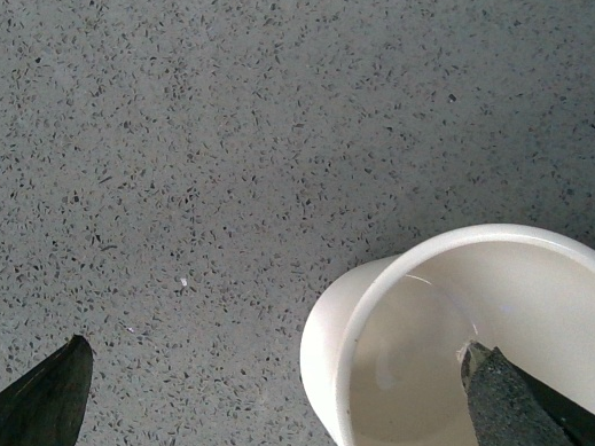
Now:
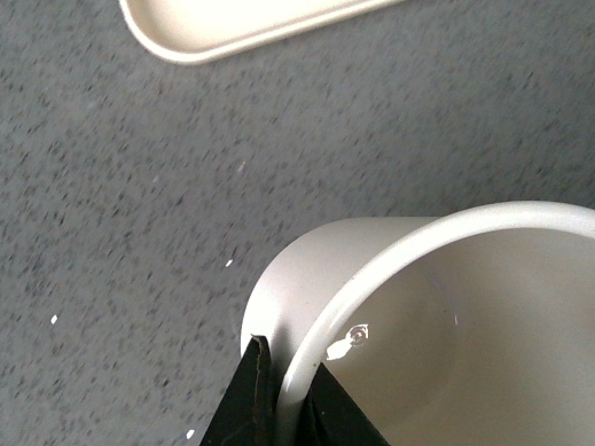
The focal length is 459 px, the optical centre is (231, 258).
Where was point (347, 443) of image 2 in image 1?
on the gripper
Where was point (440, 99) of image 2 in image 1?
out of view
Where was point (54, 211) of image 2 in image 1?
[203, 13]
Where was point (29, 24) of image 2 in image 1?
out of view
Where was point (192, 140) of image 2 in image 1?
out of view
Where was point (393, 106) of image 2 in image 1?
out of view
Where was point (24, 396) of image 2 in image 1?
[156, 198]
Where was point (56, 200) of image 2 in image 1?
[206, 2]
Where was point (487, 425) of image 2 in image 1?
out of view
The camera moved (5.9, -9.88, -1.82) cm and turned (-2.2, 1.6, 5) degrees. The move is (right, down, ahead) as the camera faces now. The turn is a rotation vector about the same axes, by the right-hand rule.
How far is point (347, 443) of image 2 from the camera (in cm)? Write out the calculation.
Match in image 1: it moves with the camera, so can't triangulate
Depth by eye ~ 6.9 cm
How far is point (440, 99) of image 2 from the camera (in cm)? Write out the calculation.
Match in image 1: out of view, so can't triangulate
Depth by eye ~ 23.9 cm
